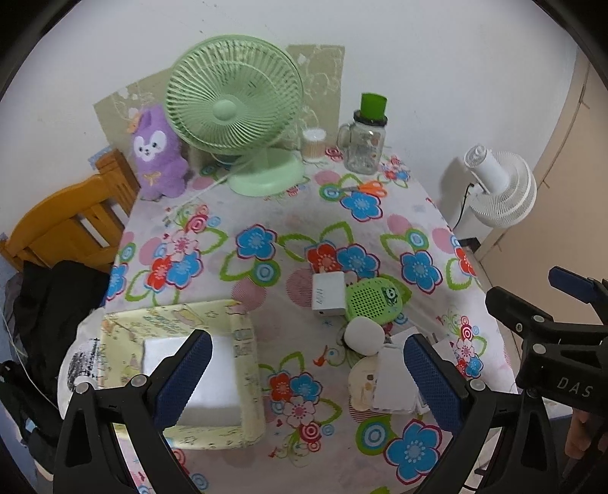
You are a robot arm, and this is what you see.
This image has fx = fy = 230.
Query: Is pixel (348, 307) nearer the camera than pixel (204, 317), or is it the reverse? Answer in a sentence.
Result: In the depth comparison of pixel (348, 307) and pixel (204, 317), the closer one is pixel (204, 317).
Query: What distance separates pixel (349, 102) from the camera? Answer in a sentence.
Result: From the viewpoint of this photo, pixel (349, 102) is 469 millimeters away.
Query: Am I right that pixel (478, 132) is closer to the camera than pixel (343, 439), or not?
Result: Nope.
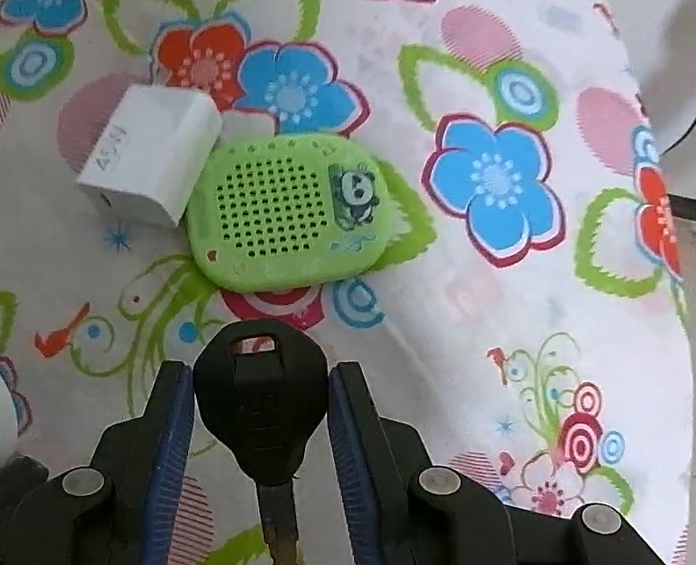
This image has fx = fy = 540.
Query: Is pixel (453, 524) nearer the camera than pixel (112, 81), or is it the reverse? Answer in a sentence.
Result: In the depth comparison of pixel (453, 524) and pixel (112, 81), the closer one is pixel (453, 524).
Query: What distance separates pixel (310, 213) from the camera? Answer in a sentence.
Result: From the viewpoint of this photo, pixel (310, 213) is 239 millimeters away.
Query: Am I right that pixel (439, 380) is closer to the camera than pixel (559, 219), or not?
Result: Yep.
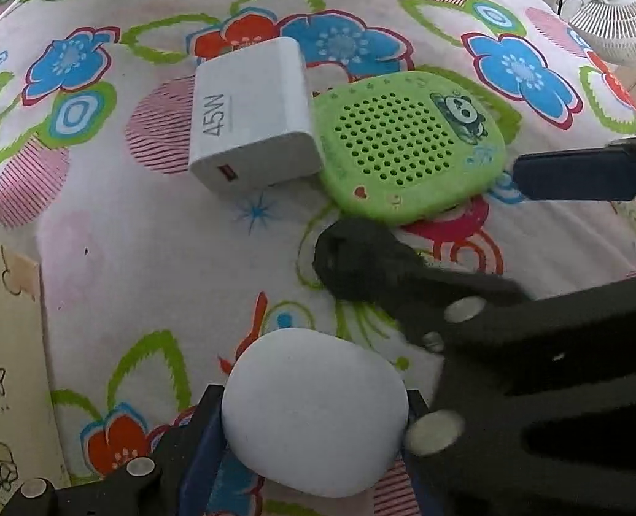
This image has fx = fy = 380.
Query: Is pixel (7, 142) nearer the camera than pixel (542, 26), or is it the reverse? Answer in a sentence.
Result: In the depth comparison of pixel (7, 142) and pixel (542, 26), the closer one is pixel (7, 142).
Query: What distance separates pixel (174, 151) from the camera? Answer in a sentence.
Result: From the viewpoint of this photo, pixel (174, 151) is 154 millimeters away.
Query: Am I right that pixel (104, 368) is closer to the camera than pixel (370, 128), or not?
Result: Yep.
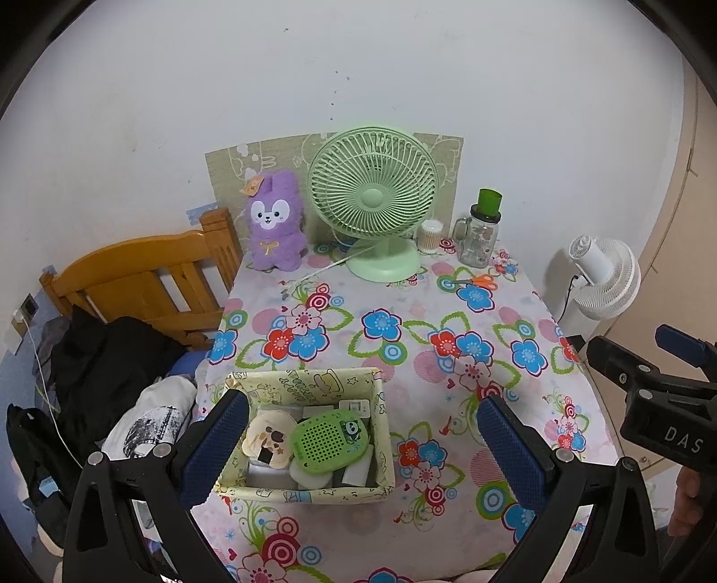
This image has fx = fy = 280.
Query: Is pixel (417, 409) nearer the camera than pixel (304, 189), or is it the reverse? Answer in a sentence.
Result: In the depth comparison of pixel (417, 409) and pixel (304, 189), the closer one is pixel (417, 409).
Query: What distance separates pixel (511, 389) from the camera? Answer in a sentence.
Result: From the viewpoint of this photo, pixel (511, 389) is 402 millimeters away.
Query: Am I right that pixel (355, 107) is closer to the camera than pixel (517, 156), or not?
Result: Yep.
